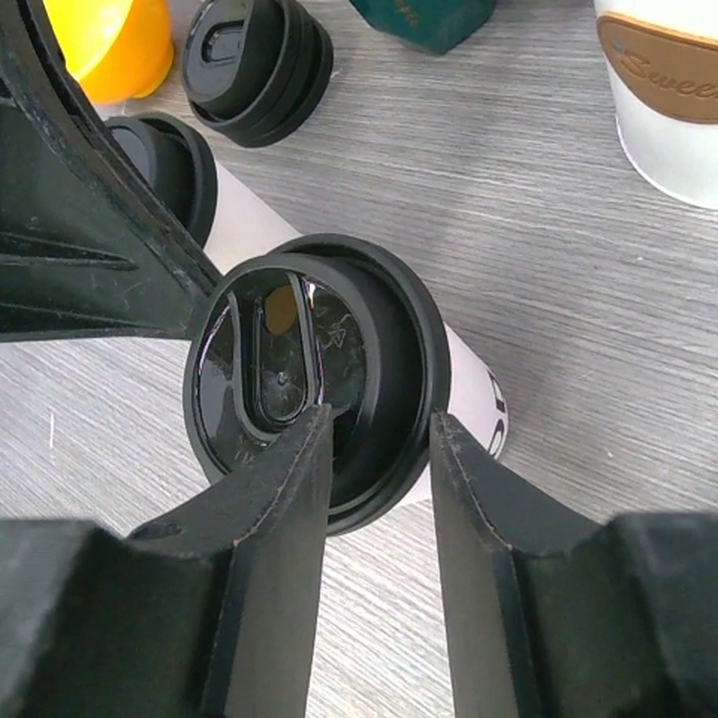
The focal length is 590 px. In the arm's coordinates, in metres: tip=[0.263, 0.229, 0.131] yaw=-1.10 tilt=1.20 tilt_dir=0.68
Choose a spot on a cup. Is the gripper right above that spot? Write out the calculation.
Cup: pixel (325, 320)
Going straight down, the gripper lands at: (378, 429)
Error right in the picture ≈ -0.014 m
Error up in the picture ≈ 0.030 m
Picture right, in the arm's axes = (cos(yaw), sin(yaw)) = (cos(-1.10), sin(-1.10)) = (0.454, -0.891)
Picture up, in the arm's axes = (-sin(yaw), cos(yaw)) = (0.891, 0.454)
Move = error right × picture right + error up × picture up = -0.014 × (0.454, -0.891) + 0.030 × (0.891, 0.454) = (0.020, 0.026) m
Goal = tip + move = (0.263, 0.229) + (0.020, 0.026) = (0.283, 0.255) m
Distance to move = √(0.020² + 0.026²) = 0.033 m
Lined up (within 0.02 m)? 0.033 ≥ 0.02, so no
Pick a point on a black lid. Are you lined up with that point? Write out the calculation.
Black lid: pixel (235, 36)
Going straight down, the gripper lands at: (378, 429)
Error right in the picture ≈ -0.132 m
Error up in the picture ≈ 0.240 m
Picture right, in the arm's axes = (cos(yaw), sin(yaw)) = (cos(-1.10), sin(-1.10)) = (0.454, -0.891)
Picture up, in the arm's axes = (-sin(yaw), cos(yaw)) = (0.891, 0.454)
Move = error right × picture right + error up × picture up = -0.132 × (0.454, -0.891) + 0.240 × (0.891, 0.454) = (0.154, 0.227) m
Goal = tip + move = (0.263, 0.229) + (0.154, 0.227) = (0.417, 0.456) m
Distance to move = √(0.154² + 0.227²) = 0.274 m
Lined up (within 0.02 m)? 0.274 ≥ 0.02, so no
